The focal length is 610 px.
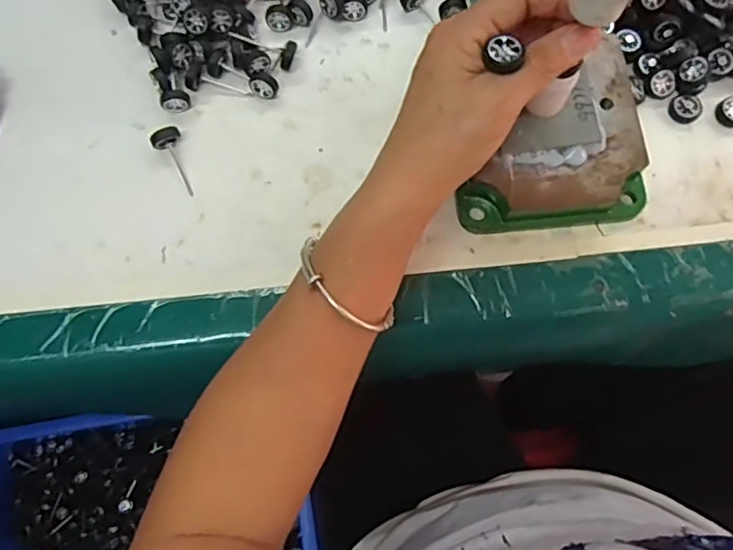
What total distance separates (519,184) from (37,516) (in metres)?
0.893

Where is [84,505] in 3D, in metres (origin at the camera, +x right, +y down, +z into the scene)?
(-0.404, 0.326, 0.889)

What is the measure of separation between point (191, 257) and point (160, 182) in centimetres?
5.8

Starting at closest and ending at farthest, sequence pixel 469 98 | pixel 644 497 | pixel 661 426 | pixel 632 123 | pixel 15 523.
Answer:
pixel 469 98 → pixel 632 123 → pixel 644 497 → pixel 661 426 → pixel 15 523

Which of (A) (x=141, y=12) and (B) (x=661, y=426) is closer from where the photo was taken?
(A) (x=141, y=12)

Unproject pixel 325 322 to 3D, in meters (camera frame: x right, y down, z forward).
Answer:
(-0.021, 0.023, 0.306)

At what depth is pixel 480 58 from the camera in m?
0.290

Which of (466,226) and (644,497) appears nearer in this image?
(466,226)

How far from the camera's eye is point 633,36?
0.396m

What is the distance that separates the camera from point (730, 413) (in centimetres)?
67.8

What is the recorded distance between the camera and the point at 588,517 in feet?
1.337

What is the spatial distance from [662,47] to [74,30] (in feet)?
1.363

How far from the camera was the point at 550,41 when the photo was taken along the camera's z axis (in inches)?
11.52

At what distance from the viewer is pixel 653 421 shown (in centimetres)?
74.0

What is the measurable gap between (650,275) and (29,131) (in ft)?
1.394

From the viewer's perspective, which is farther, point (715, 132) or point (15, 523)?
point (15, 523)

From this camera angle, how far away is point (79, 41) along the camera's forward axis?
0.429 metres

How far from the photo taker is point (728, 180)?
392 mm

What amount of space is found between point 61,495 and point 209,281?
2.274 feet

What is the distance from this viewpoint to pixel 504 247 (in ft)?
1.279

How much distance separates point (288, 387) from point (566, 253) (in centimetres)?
19.5

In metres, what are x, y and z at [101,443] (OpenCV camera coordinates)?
(-0.378, 0.236, 0.879)

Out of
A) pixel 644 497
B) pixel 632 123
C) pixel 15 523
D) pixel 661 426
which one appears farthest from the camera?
pixel 15 523
